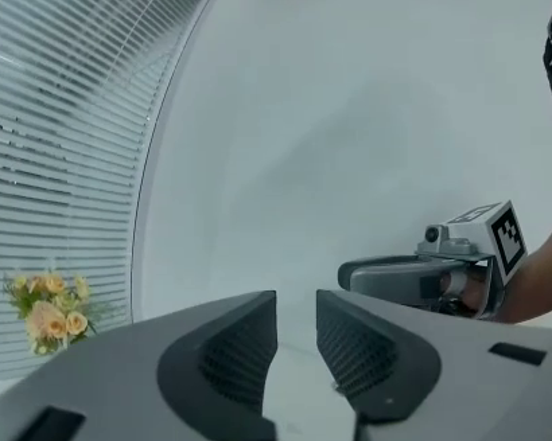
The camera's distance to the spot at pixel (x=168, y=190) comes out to 56.3 centimeters.
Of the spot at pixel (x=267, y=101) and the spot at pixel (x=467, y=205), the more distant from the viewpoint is the spot at pixel (x=267, y=101).
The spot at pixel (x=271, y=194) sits 65.6 centimeters from the camera.
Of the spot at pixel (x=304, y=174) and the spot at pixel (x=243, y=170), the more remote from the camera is the spot at pixel (x=243, y=170).
